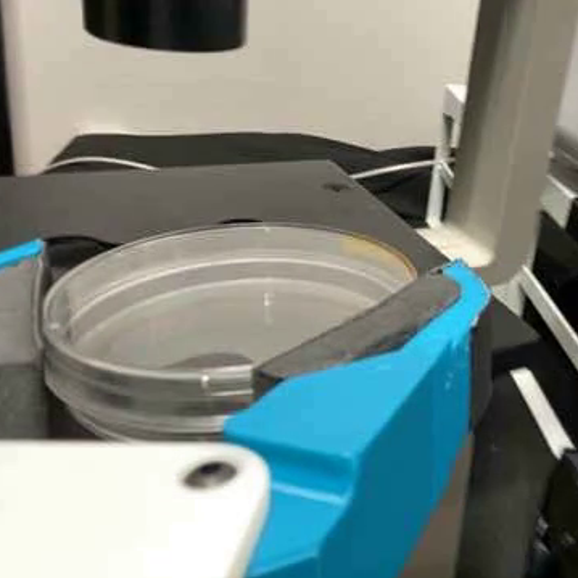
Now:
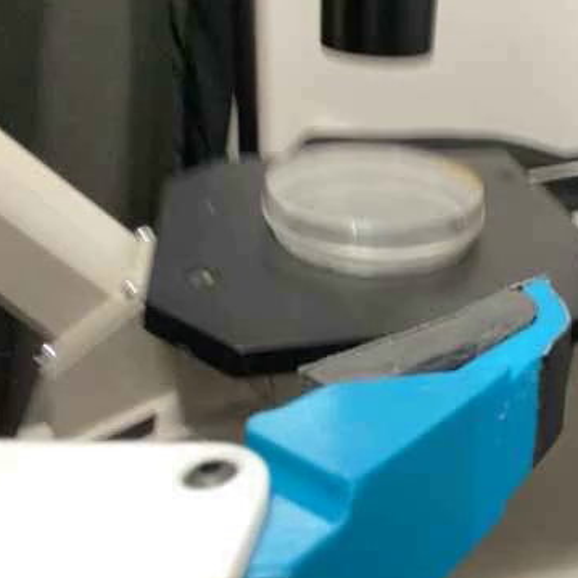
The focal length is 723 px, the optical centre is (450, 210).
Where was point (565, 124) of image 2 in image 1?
[371, 124]
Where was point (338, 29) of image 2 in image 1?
[114, 13]
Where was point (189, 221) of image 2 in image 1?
out of view
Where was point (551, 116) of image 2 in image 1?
[356, 116]
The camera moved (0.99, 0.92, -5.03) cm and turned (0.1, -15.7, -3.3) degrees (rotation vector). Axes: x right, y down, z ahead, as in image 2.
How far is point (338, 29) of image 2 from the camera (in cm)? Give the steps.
In image 1: (114, 13)
Lens distortion: small
Corrected for the turn = (114, 13) rotated by (-0.1, 15.7, 3.3) degrees = (343, 18)
Disparity in y = 18 - 29 = -11 px
Pixels from centre = 18 - 210 = -192 px
Depth = (focal length * move down - pixels from centre * move ahead) / disparity = (723 * 0.92 - (-192) * (-5.03)) / (-11) = (665.16 - 965.76) / (-11) = -300.6 / (-11) = 27.3 cm
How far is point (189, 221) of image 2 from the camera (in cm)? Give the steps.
In image 1: out of view, so can't triangulate
Depth by eye ~ 31.1 cm
